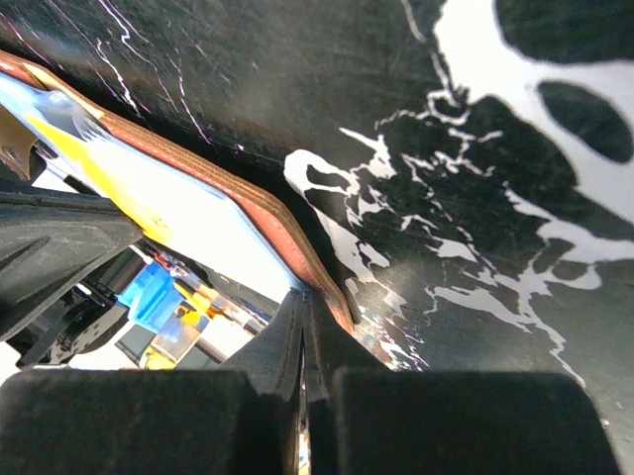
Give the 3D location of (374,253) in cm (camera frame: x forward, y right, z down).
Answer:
(9.2, 1.2, 0.3)

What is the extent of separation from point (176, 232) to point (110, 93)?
60 millimetres

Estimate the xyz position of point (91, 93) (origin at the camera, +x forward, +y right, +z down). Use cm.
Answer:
(12.2, -6.5, -4.2)

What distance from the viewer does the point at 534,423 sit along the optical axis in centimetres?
3.1

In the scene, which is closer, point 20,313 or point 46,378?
point 46,378

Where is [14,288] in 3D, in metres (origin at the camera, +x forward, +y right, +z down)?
(0.177, -0.128, 0.022)

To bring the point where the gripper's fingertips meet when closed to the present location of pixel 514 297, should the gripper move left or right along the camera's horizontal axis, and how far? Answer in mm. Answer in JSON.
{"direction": "right", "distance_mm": 37}

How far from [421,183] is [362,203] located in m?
0.02

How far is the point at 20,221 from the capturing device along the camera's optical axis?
0.521ft

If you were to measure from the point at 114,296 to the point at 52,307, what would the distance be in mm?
55

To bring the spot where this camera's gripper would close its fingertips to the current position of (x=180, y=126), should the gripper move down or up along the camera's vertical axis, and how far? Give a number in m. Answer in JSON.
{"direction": "up", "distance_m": 0.046}

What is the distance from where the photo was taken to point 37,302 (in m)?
0.18

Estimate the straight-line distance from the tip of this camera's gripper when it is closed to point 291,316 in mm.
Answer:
35

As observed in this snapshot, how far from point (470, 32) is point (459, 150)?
15mm

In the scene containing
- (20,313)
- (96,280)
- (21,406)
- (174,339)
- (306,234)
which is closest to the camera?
(21,406)

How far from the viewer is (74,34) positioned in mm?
91

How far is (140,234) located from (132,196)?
1.75 inches

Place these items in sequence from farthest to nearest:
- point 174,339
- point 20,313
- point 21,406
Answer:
point 174,339
point 20,313
point 21,406

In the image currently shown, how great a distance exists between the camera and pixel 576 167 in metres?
0.04

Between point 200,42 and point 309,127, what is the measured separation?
2.0 cm

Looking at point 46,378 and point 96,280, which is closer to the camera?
point 46,378

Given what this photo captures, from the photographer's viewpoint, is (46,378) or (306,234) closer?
(46,378)

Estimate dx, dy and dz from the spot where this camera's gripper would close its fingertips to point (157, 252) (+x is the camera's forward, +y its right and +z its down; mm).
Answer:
(288, -160, -5)

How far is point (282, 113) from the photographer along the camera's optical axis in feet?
0.22

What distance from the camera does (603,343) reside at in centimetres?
6.5

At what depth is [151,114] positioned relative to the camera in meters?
0.10

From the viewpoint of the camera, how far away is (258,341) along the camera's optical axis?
96mm
